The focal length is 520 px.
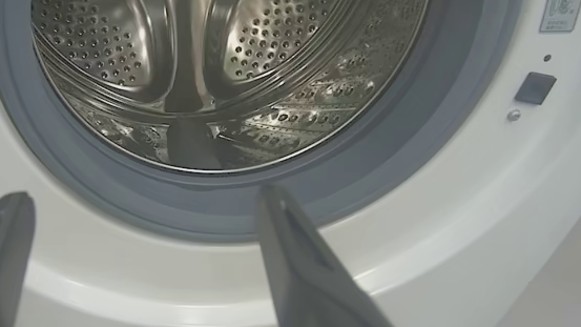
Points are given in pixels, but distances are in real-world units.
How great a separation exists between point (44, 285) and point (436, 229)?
0.304 meters

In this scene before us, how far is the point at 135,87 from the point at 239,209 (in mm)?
273

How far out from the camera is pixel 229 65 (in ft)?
2.001

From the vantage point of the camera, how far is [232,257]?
0.426 meters

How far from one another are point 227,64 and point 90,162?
313mm

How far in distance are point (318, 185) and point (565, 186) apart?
0.586 feet

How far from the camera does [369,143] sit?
0.414 meters

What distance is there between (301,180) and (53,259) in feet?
0.642

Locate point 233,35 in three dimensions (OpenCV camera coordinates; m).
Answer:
(-0.064, -0.147, 0.598)

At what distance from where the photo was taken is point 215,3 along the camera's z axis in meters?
0.588

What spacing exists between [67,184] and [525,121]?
321mm

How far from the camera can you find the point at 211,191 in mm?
408

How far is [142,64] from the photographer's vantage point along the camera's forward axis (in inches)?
23.69

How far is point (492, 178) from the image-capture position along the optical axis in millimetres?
441

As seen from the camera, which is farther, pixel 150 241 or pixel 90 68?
pixel 90 68

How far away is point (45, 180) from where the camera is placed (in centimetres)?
32.1

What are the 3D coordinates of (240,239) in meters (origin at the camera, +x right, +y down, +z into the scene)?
(-0.040, 0.058, 0.414)

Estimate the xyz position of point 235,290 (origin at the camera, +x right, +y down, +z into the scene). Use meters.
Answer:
(-0.046, 0.105, 0.448)

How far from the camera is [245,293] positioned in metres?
0.453

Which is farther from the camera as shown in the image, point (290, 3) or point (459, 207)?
point (290, 3)
